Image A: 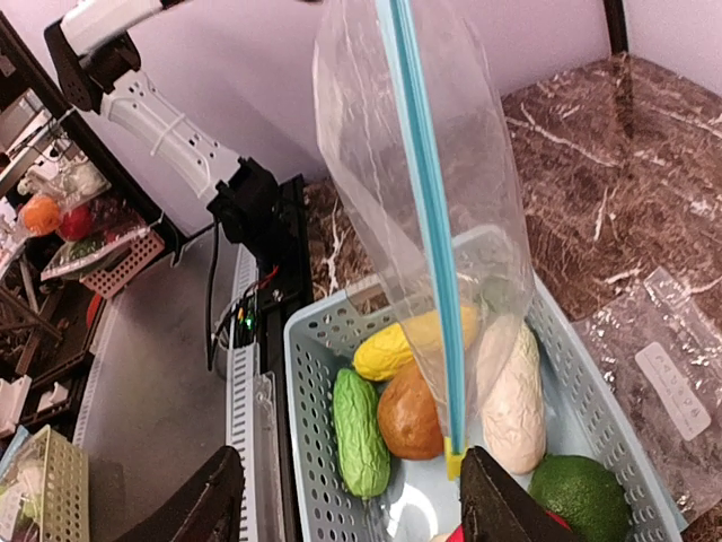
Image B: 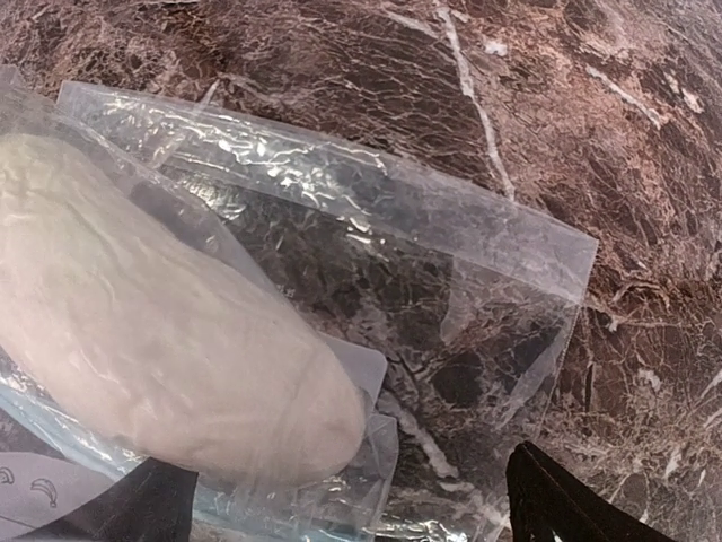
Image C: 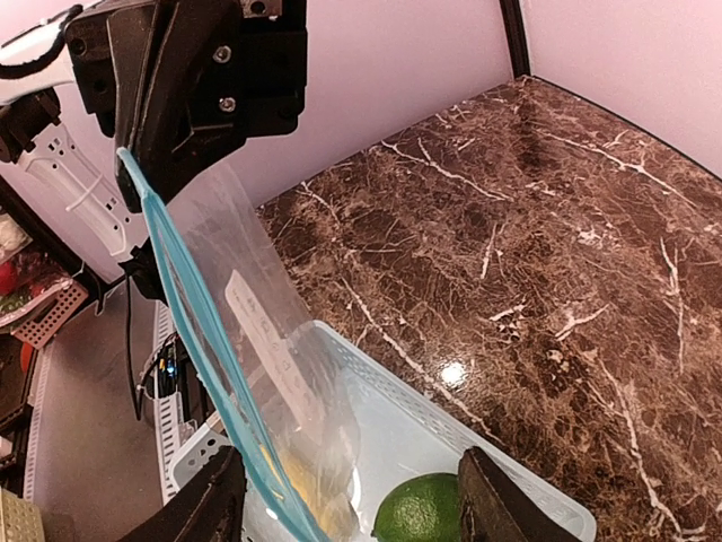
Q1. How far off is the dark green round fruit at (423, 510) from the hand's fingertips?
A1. 19.3 centimetres

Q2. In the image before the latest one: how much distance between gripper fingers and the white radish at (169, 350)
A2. 5.6 centimetres

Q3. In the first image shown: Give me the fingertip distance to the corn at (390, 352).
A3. 23.3 centimetres

